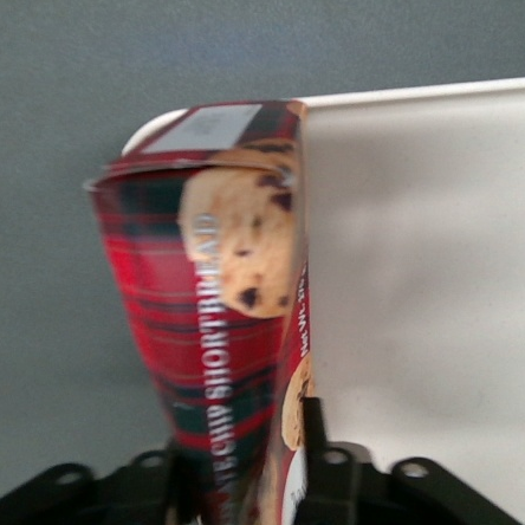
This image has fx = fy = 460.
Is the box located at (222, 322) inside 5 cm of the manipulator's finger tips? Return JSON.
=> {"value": false}
